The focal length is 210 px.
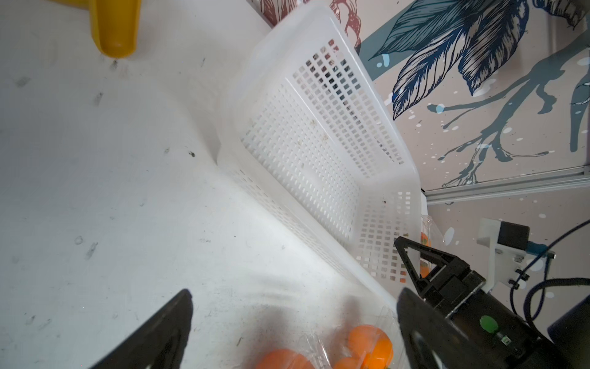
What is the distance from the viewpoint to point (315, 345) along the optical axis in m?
0.29

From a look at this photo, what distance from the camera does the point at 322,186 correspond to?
0.36 m

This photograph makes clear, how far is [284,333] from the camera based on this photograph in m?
0.26

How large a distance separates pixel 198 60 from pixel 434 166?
0.73 m

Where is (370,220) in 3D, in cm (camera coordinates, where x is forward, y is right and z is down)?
(40.9, 15.1, 7.5)

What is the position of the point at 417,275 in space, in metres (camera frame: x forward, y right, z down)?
(0.278, 0.166, 0.119)

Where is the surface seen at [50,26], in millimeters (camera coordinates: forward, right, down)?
(164, -194, -114)

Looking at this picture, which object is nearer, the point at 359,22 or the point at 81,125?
the point at 81,125

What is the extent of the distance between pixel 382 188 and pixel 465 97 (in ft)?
0.91

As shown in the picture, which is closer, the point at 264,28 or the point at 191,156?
the point at 191,156

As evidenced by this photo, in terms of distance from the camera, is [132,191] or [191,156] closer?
[132,191]

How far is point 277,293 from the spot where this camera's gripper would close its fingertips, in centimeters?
18.6

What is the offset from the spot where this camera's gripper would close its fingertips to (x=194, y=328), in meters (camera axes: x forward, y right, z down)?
(0.098, -0.092, 0.079)

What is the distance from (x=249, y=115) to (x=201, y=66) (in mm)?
75

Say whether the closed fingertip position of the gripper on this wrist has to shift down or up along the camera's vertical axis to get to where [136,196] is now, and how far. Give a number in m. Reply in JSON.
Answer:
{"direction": "up", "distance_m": 0.037}

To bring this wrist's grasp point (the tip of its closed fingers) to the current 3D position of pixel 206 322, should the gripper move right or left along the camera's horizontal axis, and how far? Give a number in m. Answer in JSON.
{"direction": "left", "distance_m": 0.085}

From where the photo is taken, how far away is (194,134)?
0.745 feet

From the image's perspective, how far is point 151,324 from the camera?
0.237ft

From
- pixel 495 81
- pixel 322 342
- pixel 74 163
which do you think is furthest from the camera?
pixel 495 81

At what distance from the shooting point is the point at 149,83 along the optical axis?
20.6cm

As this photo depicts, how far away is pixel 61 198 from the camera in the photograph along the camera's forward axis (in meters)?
0.15

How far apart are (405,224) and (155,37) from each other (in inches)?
17.30

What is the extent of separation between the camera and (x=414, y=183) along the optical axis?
1.313ft

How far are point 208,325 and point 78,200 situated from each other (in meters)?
0.15

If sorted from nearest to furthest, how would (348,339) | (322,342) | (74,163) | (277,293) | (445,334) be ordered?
(445,334) → (74,163) → (277,293) → (322,342) → (348,339)

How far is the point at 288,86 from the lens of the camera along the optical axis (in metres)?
0.34

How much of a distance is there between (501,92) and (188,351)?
2.203 feet
